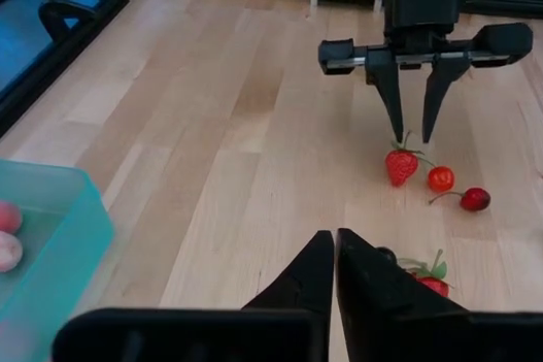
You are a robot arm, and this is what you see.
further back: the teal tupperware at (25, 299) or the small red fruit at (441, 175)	The small red fruit.
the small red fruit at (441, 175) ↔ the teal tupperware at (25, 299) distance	34.3 cm.
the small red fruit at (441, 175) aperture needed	2.5 cm.
